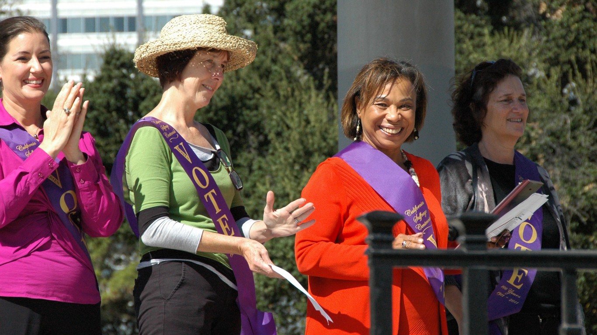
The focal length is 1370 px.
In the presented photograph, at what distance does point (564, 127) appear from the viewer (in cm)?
1706

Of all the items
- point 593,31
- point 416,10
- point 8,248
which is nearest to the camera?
point 8,248

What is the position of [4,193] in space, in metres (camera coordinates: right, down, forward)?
(-1.05, 0.09, 4.88)

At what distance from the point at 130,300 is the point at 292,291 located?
3.29 meters

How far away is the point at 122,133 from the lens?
58.2 feet

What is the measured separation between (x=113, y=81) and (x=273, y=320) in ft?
42.2

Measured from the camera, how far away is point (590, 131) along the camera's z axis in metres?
16.9

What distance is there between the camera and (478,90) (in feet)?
22.2

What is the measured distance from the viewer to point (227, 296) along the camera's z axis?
5.27 m

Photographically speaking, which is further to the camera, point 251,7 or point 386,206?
point 251,7

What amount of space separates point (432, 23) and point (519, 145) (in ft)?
31.2

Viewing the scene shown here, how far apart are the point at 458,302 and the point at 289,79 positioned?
43.6 feet

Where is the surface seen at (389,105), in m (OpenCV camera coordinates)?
(0.37, -0.25, 5.61)

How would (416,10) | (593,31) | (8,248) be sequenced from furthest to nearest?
(593,31) > (416,10) > (8,248)

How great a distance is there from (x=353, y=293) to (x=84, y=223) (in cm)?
113

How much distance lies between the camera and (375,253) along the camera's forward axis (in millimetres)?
3197

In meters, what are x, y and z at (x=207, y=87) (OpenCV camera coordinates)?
(-0.37, -0.33, 5.56)

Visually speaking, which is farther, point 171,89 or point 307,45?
point 307,45

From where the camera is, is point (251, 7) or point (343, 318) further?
point (251, 7)

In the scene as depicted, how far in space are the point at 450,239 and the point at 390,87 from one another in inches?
35.6

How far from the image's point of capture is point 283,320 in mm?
16531

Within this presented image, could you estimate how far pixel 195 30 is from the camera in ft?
18.3

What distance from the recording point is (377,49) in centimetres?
743
